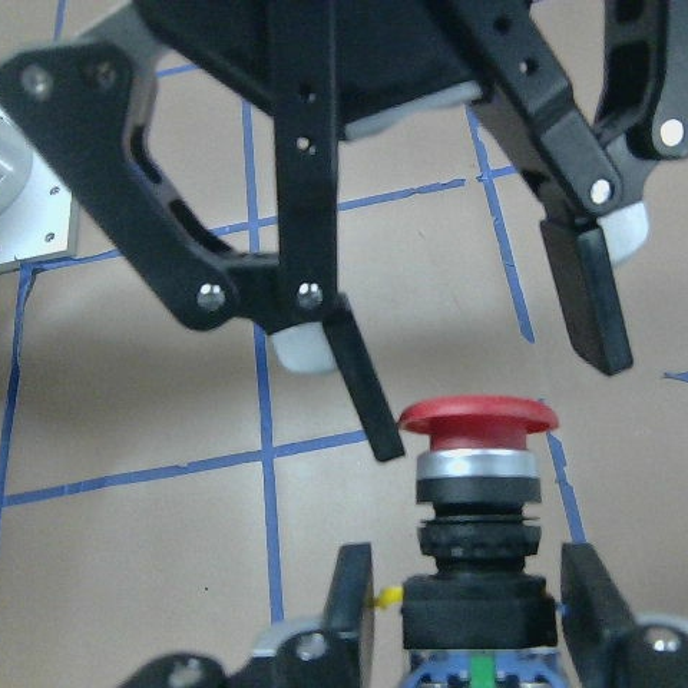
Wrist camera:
<question>How wide does the hand have to open to take the red cap at (479, 419)?</question>
<answer>12 mm.</answer>
<question>How far is the red cap at (479, 419) from me, looking through this camera?
Options: 154 mm | 1104 mm | 297 mm | 573 mm</question>
<answer>154 mm</answer>
